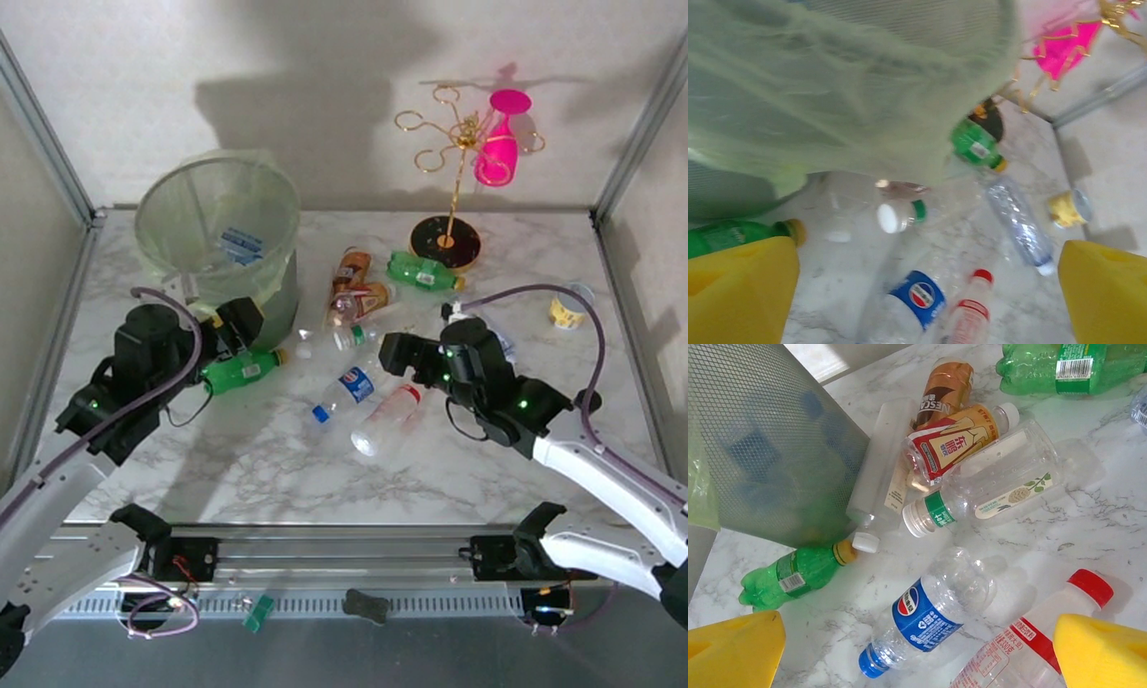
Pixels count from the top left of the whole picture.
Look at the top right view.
I need the distance from the fingertips to the green bottle seen at (x=718, y=238).
Answer:
Approximately 22.0 centimeters.
